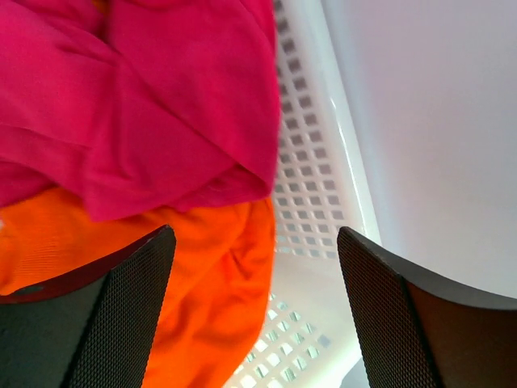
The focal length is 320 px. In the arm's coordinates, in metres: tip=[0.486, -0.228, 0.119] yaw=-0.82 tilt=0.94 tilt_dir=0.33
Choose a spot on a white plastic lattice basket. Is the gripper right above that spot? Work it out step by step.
White plastic lattice basket: pixel (308, 345)
Spot straight below the gripper: (213, 219)
Error right in the picture ~ 0.054 m
Error up in the picture ~ -0.082 m
Picture right, in the arm's axes = (cos(yaw), sin(yaw)) = (cos(-0.82), sin(-0.82)) = (0.682, -0.731)
Picture up, in the arm's axes = (-sin(yaw), cos(yaw)) = (0.731, 0.682)
Move = error right * picture right + error up * picture up = 0.054 * (0.682, -0.731) + (-0.082) * (0.731, 0.682) = (-0.023, -0.095) m
Goal = tip + move = (0.486, -0.228) + (-0.023, -0.095) = (0.463, -0.323) m
Distance to move = sqrt((-0.023)**2 + (-0.095)**2) = 0.098 m
Lined up (within 0.02 m)? 0.098 >= 0.02, so no
